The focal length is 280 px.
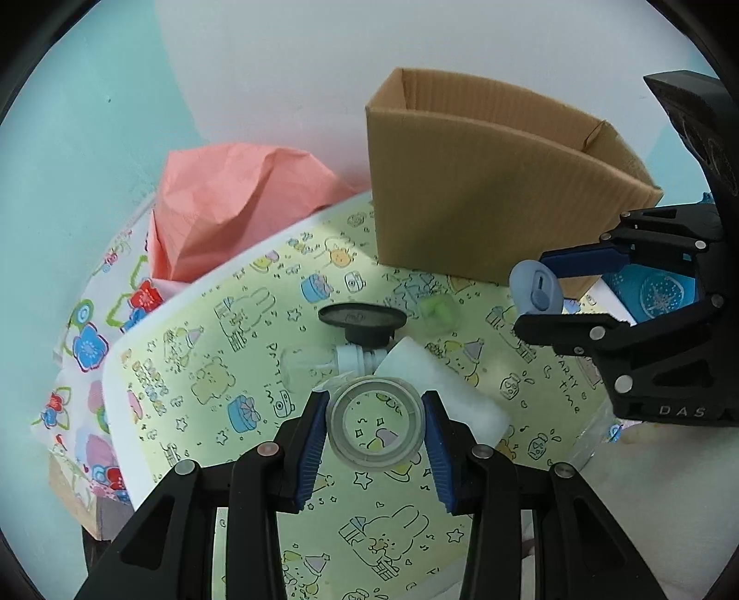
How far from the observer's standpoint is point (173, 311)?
0.257 m

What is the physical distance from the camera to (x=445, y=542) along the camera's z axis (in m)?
0.157

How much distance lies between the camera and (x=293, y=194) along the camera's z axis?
0.325 meters

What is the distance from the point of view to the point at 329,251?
11.09 inches

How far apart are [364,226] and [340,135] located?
17.2 centimetres

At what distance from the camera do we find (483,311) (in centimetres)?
24.3

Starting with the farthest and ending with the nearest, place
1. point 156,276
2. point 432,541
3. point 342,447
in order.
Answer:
point 156,276 → point 432,541 → point 342,447

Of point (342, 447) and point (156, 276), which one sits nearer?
point (342, 447)

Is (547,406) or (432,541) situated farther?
(547,406)

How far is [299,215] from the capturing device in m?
0.333

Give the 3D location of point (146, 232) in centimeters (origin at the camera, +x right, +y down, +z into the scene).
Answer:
(-38.3, -14.4, 35.4)

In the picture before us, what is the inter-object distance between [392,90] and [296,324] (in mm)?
217

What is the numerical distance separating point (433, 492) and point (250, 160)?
1.250 feet

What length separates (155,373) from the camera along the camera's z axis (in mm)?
226

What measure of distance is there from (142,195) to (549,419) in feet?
2.423

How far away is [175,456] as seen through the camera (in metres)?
0.189

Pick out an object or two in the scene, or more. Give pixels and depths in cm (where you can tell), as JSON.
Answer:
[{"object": "clear spray bottle", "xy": [324, 365]}, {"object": "yellow patterned table", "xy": [194, 369], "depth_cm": 22.8}, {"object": "box cutter", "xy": [536, 291], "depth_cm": 11.6}, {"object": "cardboard box", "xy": [485, 203], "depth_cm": 17.4}, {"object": "small green case", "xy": [437, 312], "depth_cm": 24.0}, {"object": "black round lid", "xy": [363, 319], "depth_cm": 21.7}]

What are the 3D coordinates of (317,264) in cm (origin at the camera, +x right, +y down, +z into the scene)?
(-5.3, -5.3, 27.5)
